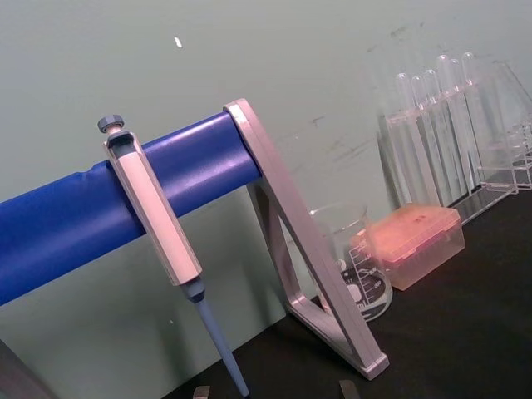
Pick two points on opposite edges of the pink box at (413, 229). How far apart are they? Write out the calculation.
True size ≈ 11.4 cm
Edge pixels: (400, 208), (436, 267)
Apparent size = sqrt((436 - 400)^2 + (267 - 208)^2) = 69 px
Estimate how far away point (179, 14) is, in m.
0.450
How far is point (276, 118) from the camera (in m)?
0.513
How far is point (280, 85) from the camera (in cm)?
51.1
